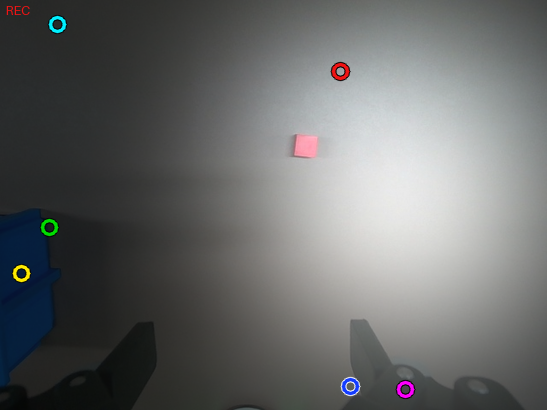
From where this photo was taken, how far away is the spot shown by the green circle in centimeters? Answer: Its depth is about 60.6 cm.
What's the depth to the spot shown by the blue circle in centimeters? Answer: Looks like 68.4 cm.
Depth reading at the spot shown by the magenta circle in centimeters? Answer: I'd estimate 9.7 cm.
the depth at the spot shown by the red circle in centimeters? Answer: 55.1 cm from the camera.
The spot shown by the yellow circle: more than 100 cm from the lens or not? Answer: No
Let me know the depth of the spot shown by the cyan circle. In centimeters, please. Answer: 53.0 cm or so.
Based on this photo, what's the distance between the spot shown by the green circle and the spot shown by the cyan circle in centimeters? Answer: approx 34.9 cm
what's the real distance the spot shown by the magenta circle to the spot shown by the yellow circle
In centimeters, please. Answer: roughly 63.8 cm
